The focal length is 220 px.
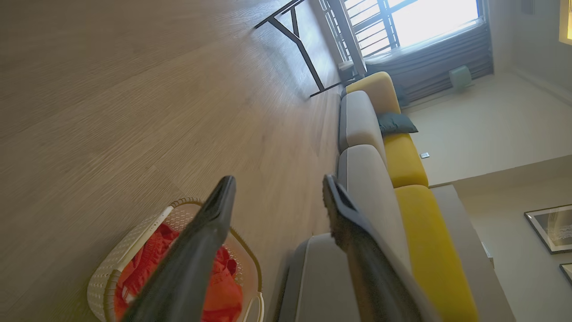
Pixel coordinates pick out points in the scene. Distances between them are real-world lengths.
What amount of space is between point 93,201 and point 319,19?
344.5 centimetres

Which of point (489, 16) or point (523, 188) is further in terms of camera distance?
point (489, 16)

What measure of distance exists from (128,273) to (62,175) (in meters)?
0.211

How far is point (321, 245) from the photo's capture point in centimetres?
77.0

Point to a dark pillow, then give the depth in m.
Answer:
(395, 123), 2.611 m

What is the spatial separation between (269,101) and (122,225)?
0.860 meters

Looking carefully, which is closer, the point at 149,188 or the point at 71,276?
the point at 71,276

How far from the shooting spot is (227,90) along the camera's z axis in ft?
2.845

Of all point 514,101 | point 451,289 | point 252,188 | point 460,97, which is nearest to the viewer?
point 252,188

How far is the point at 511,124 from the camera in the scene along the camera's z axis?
2.297m

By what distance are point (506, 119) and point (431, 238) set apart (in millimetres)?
1989

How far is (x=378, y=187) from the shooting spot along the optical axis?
1403 mm

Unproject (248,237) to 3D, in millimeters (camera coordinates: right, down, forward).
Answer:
(-117, 277, 719)

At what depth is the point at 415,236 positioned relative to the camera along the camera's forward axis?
62.63 inches

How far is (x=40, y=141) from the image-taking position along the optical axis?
365 mm

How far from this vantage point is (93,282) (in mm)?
327

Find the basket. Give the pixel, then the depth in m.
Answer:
(107, 277), 0.281 m

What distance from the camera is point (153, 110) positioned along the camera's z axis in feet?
1.876

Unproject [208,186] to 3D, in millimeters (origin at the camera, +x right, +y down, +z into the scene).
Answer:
(-222, 97, 644)
